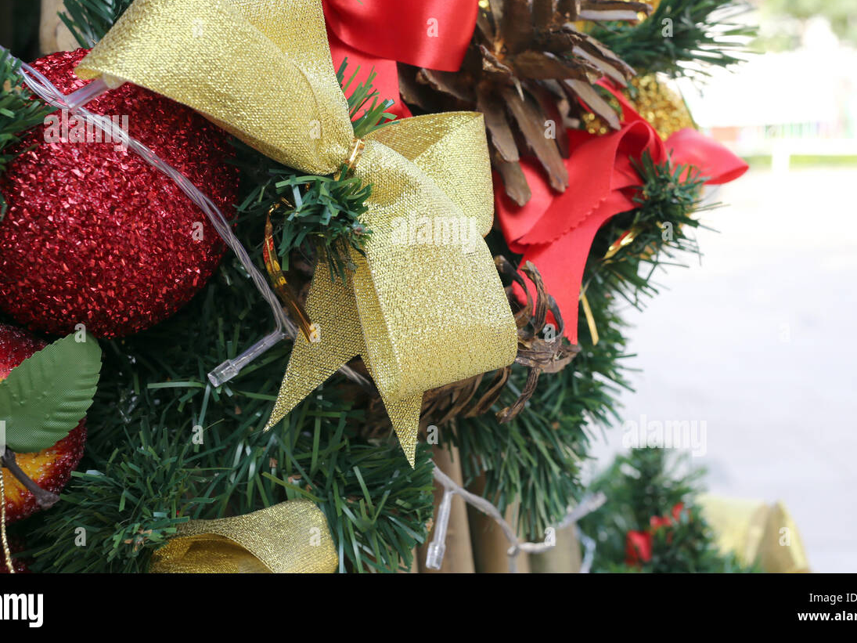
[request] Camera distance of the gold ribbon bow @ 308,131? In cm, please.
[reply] It's about 32.1 centimeters away.
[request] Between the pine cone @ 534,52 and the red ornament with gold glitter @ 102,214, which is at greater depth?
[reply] The pine cone, by depth.
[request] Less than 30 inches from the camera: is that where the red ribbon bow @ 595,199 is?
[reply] yes
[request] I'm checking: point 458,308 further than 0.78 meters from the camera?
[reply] no
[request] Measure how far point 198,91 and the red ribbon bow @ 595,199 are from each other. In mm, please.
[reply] roughly 140 millimeters
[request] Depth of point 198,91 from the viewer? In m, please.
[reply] Its depth is about 0.306 meters.
